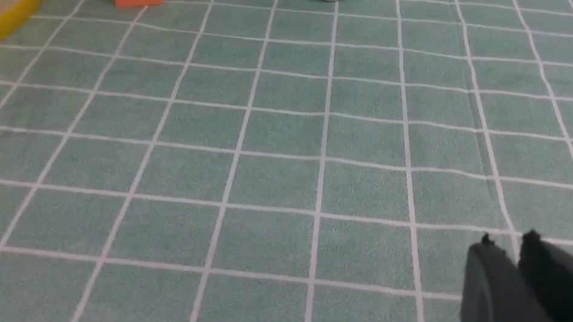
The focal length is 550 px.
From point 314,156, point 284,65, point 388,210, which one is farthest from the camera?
point 284,65

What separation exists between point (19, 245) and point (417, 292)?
0.187 m

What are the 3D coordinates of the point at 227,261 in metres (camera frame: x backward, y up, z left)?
(-0.260, -0.047, 0.028)

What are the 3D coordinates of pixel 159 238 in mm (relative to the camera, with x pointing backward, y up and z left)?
(-268, -38, 61)

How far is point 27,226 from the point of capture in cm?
27.1

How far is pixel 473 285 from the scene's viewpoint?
0.098m

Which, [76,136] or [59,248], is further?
[76,136]

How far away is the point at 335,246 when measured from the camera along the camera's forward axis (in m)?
0.268

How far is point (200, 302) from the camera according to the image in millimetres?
244

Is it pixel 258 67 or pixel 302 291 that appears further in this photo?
pixel 258 67

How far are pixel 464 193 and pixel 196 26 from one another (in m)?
0.229

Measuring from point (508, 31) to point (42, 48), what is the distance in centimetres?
34.1

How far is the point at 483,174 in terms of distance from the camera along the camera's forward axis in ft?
1.010

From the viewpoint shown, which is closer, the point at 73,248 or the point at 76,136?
the point at 73,248

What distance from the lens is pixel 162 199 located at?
0.286m

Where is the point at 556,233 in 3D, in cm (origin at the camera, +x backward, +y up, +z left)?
(-27.9, -3.7, -13.6)

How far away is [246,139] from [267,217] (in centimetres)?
6.0

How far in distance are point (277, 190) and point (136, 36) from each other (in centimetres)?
17.9

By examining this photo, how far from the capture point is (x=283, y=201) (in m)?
0.287

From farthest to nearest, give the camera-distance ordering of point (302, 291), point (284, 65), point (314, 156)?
point (284, 65) > point (314, 156) > point (302, 291)

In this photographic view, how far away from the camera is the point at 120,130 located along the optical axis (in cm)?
32.3

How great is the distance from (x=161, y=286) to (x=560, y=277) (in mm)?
190

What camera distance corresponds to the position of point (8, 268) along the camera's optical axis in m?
0.254
